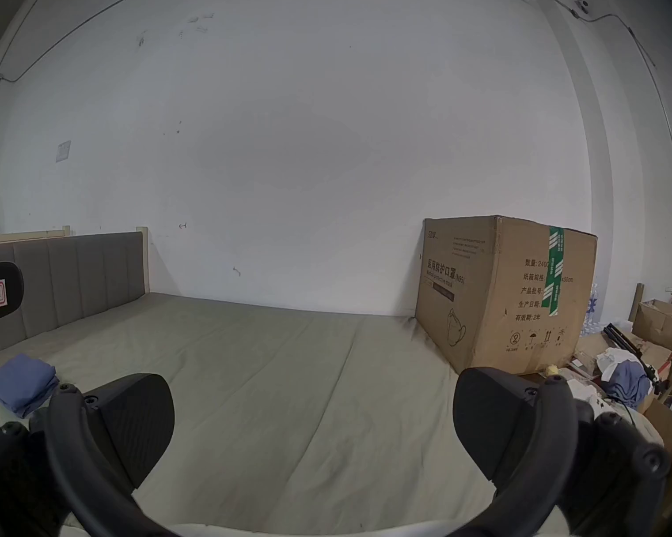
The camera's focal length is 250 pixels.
Prompt: At which pixel can you see the bed, and how far away, in cm?
Response: (289,380), 63.1cm

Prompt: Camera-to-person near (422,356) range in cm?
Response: not visible

Prompt: The spot at (230,317) and the spot at (309,69): distance in cm?
Response: 132.6cm

